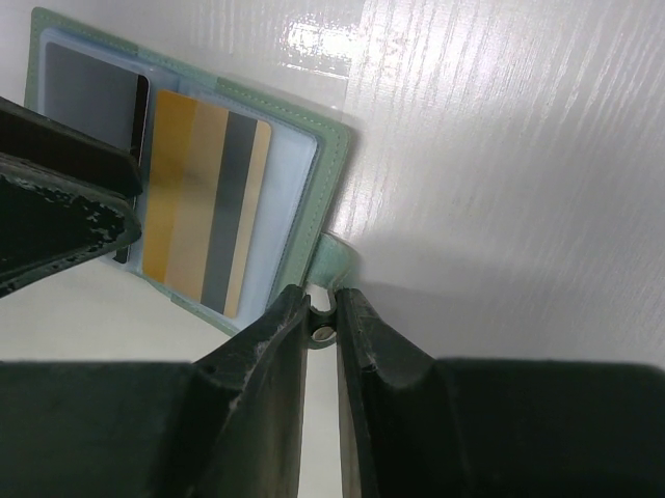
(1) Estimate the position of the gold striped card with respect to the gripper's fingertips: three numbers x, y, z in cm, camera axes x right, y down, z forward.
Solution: (-4.6, -5.8, 1.3)
